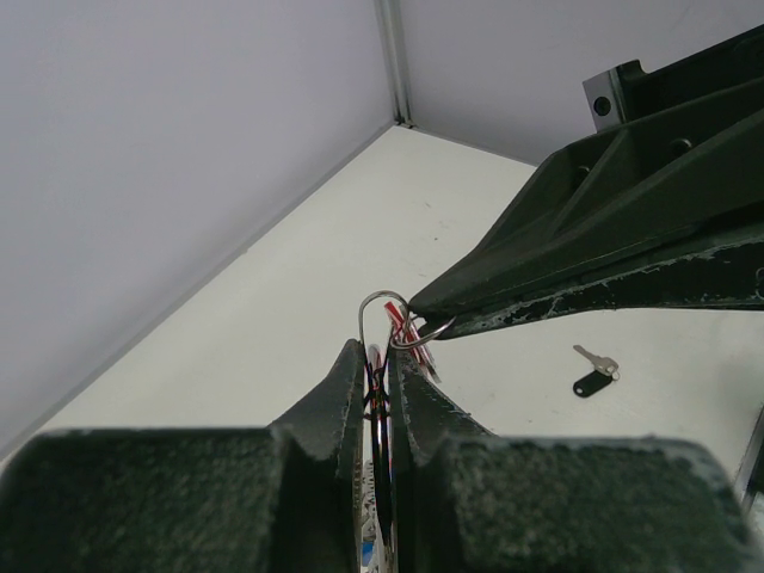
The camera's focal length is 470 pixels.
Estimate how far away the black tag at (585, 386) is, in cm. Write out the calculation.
Physical size ≈ 4.2 cm
Opposite edges: (575, 393), (605, 375)
Apparent size = √((605 − 575)² + (393 − 375)²) = 35 px
Distance from the camera = focal length × physical size ÷ apparent size = 470 × 4.2 ÷ 35 = 56.4 cm
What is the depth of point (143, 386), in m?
0.64
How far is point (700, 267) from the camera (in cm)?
10.5
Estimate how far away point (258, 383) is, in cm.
60.9
